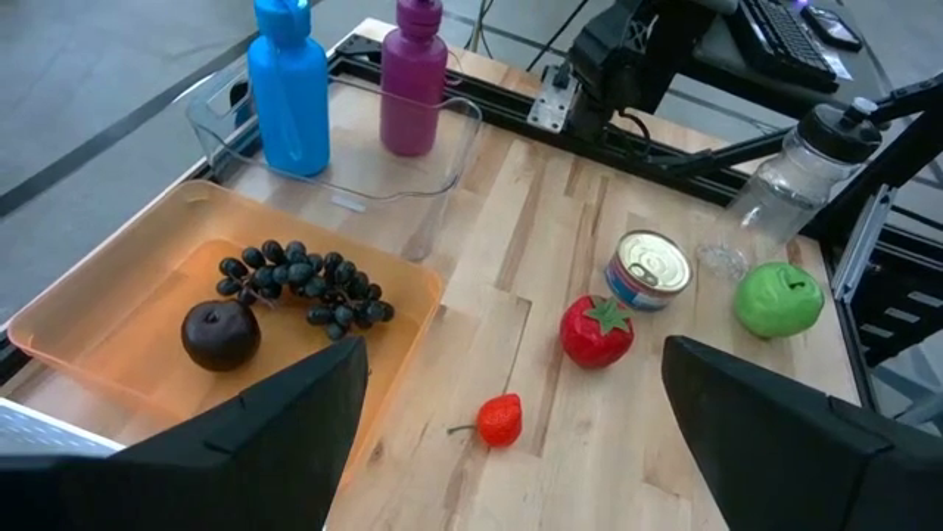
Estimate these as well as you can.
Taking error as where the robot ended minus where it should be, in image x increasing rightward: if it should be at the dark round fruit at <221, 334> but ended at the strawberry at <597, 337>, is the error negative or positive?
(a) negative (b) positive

b

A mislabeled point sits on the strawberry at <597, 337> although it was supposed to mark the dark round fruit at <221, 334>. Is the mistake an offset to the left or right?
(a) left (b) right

b

